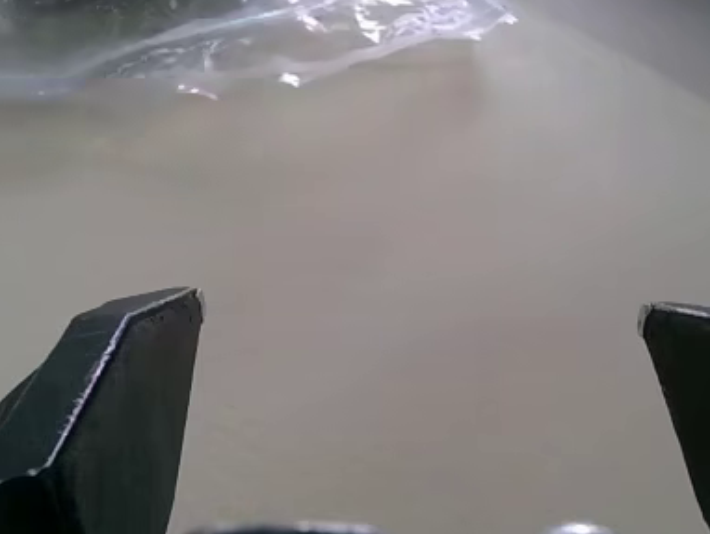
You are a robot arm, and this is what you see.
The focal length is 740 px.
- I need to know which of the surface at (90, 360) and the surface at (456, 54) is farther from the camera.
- The surface at (456, 54)
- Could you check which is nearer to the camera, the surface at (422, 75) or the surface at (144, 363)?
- The surface at (144, 363)
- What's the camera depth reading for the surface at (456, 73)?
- 0.291 m
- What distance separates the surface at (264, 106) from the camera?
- 0.272 m
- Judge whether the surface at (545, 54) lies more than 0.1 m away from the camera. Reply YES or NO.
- YES
